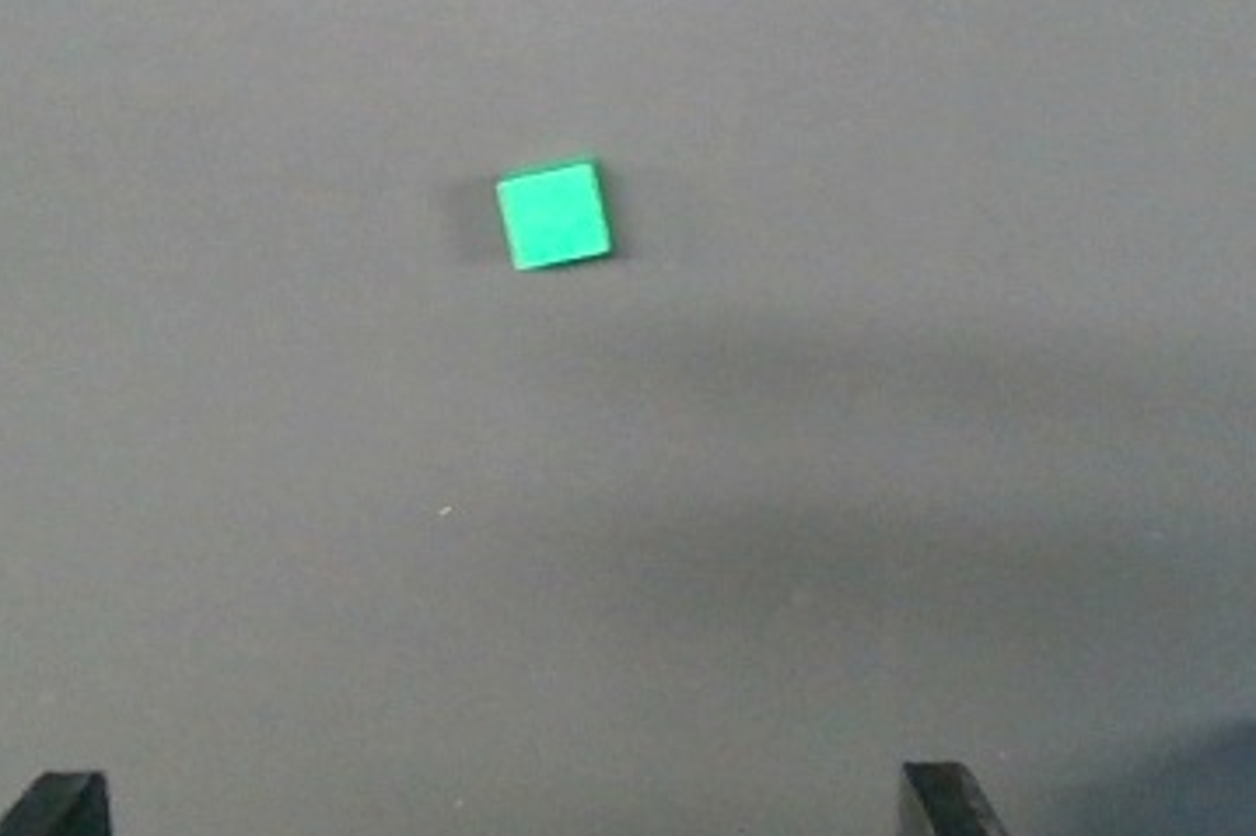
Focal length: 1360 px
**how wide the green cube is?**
4.1 centimeters

